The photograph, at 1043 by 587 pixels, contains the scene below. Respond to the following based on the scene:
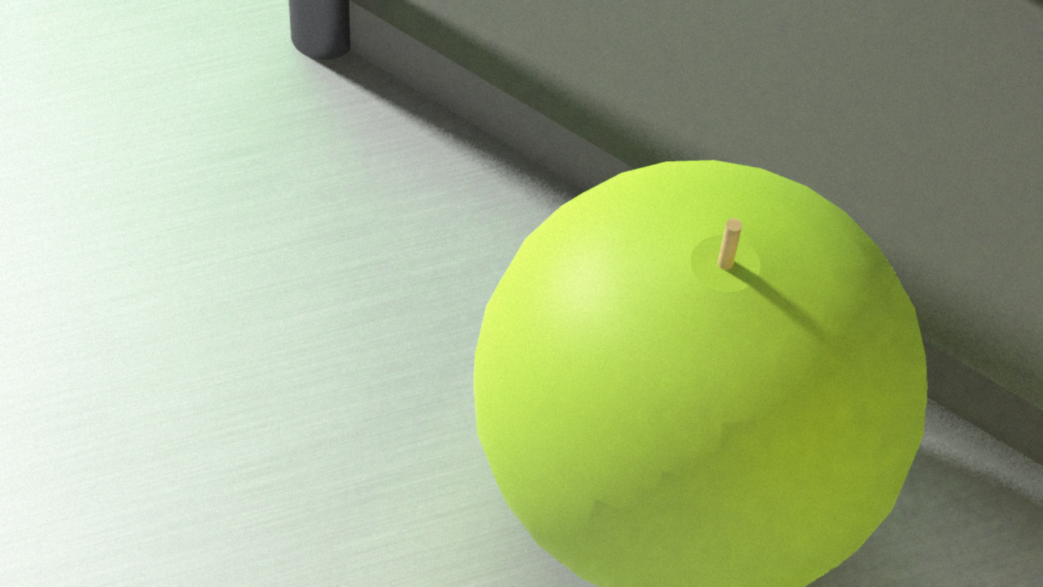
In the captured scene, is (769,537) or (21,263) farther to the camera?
(21,263)

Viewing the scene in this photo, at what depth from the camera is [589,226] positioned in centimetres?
33.4

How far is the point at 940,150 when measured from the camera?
41.2cm

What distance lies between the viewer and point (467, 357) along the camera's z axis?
1.300 feet

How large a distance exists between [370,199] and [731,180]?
102 mm

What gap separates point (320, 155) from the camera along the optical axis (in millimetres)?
423

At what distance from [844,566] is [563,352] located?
0.274ft

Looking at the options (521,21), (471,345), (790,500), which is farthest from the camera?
(521,21)

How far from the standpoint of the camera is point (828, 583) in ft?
1.22

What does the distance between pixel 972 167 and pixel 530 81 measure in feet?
0.30

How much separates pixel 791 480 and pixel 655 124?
0.11m

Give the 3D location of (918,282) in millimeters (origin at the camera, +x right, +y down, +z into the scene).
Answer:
(76, -2, 393)

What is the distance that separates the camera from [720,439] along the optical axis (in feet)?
1.03

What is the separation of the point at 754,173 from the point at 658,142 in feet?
0.23

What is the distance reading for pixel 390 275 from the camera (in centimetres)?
40.6

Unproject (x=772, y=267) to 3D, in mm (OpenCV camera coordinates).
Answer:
(40, -4, 324)

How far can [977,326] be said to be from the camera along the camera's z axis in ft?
1.27

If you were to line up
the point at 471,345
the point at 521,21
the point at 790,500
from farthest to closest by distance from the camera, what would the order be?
the point at 521,21 > the point at 471,345 > the point at 790,500

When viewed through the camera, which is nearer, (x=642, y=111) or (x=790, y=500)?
(x=790, y=500)

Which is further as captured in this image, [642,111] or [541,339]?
[642,111]

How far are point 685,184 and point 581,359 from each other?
3.7 cm

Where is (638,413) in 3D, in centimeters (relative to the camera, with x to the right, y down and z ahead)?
(1.8, 1.9, 31.7)

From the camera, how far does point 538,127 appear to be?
416 mm
